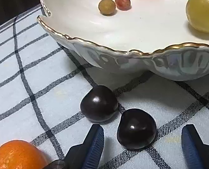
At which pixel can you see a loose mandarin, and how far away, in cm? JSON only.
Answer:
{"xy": [18, 161], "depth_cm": 11.0}

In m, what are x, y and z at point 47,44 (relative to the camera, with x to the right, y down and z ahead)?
(-0.078, -0.052, 0.247)

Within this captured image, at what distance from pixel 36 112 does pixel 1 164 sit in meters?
0.071

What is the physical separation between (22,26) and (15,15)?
1.125 ft

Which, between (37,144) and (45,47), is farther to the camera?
(45,47)

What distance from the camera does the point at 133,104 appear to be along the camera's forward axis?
0.156 metres

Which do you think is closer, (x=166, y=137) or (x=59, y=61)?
(x=166, y=137)

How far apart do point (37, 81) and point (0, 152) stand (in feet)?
0.332

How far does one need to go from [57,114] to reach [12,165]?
0.224ft

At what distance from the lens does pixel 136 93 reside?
162mm

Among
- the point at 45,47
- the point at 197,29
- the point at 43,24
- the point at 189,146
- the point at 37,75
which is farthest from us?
the point at 45,47

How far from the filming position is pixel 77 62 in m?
0.207

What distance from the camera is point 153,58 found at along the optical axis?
102mm

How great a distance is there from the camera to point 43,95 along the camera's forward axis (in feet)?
0.614

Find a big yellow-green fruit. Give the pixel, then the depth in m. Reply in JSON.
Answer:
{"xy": [208, 11], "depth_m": 0.149}

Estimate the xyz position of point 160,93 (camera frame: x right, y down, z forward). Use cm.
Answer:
(4.6, 0.8, 15.6)

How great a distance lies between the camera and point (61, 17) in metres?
0.195

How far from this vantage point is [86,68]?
0.198 metres

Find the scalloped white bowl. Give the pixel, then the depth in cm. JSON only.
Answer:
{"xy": [176, 64], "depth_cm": 10.1}

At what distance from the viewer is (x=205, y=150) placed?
81 mm
